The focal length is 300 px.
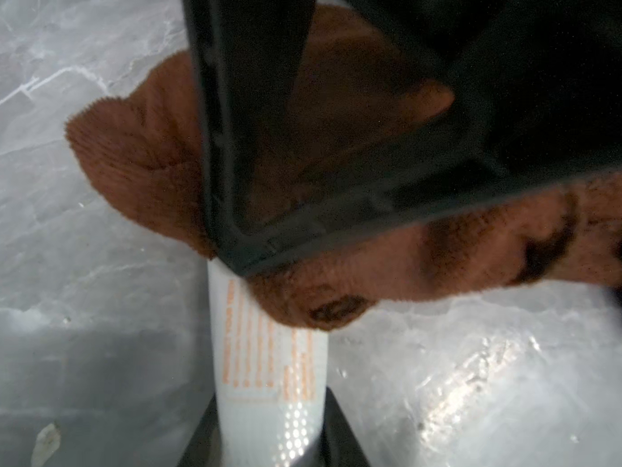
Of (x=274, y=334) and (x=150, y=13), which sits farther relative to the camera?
(x=150, y=13)

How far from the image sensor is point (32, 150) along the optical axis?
112 mm

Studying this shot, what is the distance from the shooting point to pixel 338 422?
0.08 m

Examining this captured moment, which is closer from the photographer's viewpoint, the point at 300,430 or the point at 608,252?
the point at 300,430

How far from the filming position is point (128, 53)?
12.3 cm

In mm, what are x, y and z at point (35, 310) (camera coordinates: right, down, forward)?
(-100, 26, 99)

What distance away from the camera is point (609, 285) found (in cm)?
10.9

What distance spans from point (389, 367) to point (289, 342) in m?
0.04

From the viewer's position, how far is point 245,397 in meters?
0.08

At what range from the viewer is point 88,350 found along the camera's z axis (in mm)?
97

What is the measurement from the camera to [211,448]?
71mm

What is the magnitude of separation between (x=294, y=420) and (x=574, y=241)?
99 millimetres

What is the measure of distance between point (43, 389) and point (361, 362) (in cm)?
10.8

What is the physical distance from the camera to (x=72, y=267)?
0.337 feet

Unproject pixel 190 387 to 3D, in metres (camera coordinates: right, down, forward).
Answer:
(-0.040, 0.048, 0.095)

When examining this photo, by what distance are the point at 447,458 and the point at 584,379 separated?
0.05 metres

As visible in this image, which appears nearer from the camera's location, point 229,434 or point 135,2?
point 229,434

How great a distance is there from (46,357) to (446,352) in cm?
13.6

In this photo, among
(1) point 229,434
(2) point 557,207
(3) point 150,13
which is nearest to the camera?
(1) point 229,434

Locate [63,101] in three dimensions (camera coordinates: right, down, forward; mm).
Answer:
(-106, -53, 117)

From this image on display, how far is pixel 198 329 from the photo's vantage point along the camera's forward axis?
0.326 ft

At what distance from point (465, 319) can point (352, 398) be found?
44 mm

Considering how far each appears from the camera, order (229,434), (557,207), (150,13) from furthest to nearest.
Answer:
(150,13)
(557,207)
(229,434)
